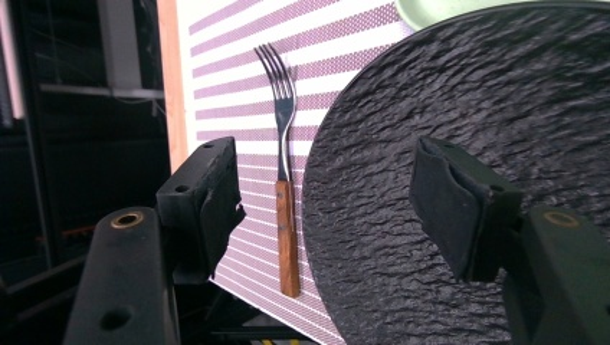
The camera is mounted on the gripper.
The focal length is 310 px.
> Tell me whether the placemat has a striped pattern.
Yes, it does.
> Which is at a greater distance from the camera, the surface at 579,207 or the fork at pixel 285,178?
the fork at pixel 285,178
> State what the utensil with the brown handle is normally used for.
Eating food
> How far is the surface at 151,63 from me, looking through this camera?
154.0 cm
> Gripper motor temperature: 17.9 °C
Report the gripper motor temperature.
17.9 °C
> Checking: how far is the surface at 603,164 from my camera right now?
11.8 cm
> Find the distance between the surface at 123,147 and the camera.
141.8 cm
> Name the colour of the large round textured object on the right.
Black
